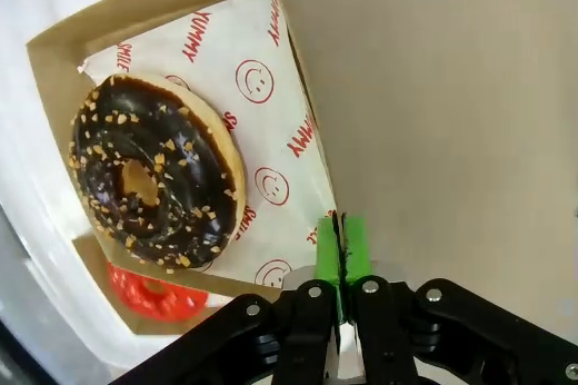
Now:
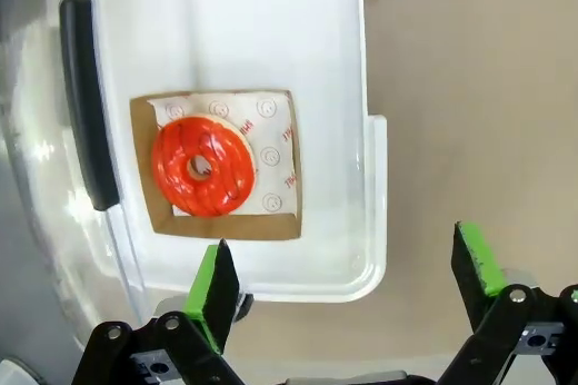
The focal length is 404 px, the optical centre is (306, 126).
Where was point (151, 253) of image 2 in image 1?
[140, 344]
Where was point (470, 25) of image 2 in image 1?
[405, 92]
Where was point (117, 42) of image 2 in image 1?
[41, 177]
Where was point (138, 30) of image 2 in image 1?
[56, 164]
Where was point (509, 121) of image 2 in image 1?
[462, 178]
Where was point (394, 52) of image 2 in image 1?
[322, 140]
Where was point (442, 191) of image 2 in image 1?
[400, 253]
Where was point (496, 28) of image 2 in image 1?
[435, 88]
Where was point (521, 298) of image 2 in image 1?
on the gripper
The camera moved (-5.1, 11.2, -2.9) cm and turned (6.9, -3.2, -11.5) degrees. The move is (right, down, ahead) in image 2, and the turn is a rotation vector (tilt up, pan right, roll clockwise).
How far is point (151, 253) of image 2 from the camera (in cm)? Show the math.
Same point in image 1: (140, 344)
Lens distortion: too large to triangulate
Depth ≈ 38.1 cm
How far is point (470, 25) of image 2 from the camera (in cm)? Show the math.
Same point in image 1: (405, 92)
Lens distortion: too large to triangulate
Depth ≈ 31.6 cm
